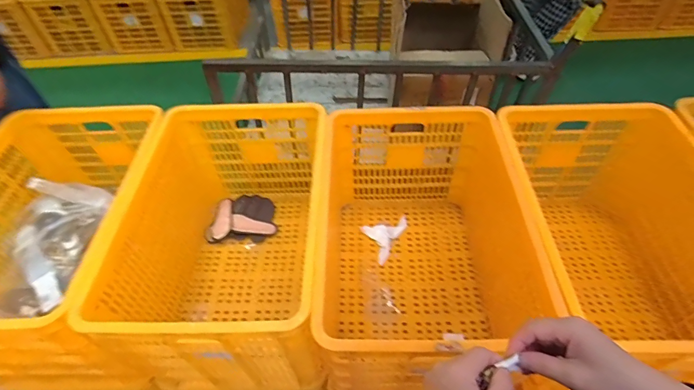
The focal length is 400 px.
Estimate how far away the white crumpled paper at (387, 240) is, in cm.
117.3
